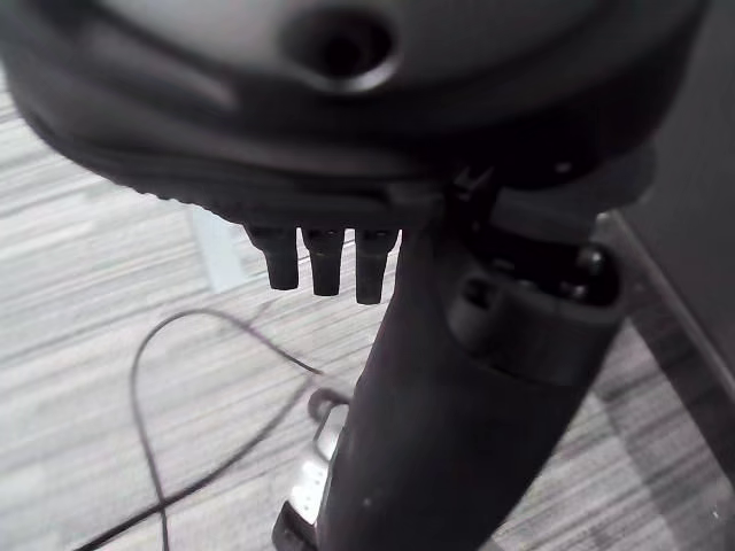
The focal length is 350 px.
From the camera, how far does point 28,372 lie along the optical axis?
2.101 feet

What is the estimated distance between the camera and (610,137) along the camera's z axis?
45 millimetres

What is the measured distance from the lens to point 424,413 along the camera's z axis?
6.7cm

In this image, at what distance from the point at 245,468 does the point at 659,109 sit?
27.10 inches

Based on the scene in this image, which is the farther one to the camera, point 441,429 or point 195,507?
point 195,507

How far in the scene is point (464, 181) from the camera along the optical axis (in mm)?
55

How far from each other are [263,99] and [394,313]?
0.048 meters

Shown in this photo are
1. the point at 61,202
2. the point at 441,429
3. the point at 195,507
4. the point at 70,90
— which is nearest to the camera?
the point at 70,90

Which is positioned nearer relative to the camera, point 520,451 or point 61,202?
point 520,451

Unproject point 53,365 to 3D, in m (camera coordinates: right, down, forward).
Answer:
(-0.581, 0.147, 0.641)

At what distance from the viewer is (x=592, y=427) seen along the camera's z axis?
0.665 m

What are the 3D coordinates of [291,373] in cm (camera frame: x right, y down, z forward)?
(-13.6, 15.5, 61.4)

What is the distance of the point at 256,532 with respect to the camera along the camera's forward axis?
1.876ft

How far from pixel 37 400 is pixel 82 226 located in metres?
0.339

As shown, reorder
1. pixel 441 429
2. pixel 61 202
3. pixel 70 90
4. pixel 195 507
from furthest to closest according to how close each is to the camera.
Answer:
pixel 61 202
pixel 195 507
pixel 441 429
pixel 70 90

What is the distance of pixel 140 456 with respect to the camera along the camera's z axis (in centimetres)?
59.8

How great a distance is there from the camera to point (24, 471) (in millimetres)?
596

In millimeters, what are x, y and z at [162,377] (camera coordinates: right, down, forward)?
(-365, 162, 620)

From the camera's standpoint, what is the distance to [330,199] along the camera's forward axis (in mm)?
64

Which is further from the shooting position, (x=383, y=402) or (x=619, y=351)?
(x=619, y=351)

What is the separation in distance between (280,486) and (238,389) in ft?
0.584

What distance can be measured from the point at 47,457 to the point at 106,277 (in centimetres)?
33.0

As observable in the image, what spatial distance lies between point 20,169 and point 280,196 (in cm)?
104.3
